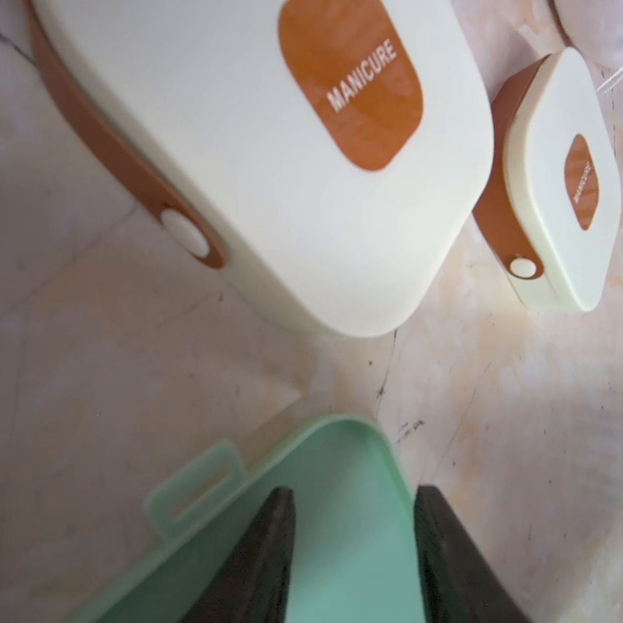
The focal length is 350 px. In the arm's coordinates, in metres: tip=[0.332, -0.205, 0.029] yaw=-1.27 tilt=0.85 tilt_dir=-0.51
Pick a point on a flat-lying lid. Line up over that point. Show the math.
Flat-lying lid: at (333, 474)
Going straight down, the gripper lands at: (323, 489)
Offset right in the picture: about 0.004 m
Offset up in the picture: about 0.003 m
Picture right, in the arm's axes = (cos(yaw), sin(yaw)) = (cos(-1.27), sin(-1.27)) = (0.296, -0.955)
Picture up, in the arm's axes = (-sin(yaw), cos(yaw)) = (0.955, 0.296)
Move = offset right * picture right + offset up * picture up = 0.004 * (0.296, -0.955) + 0.003 * (0.955, 0.296) = (0.004, -0.003) m
Target = tip + move = (0.332, -0.205) + (0.004, -0.003) = (0.336, -0.208) m
Distance to move = sqrt(0.004^2 + (-0.003)^2) = 0.005 m
Lined up to begin with (within 0.02 m)? 0.005 < 0.02, so yes
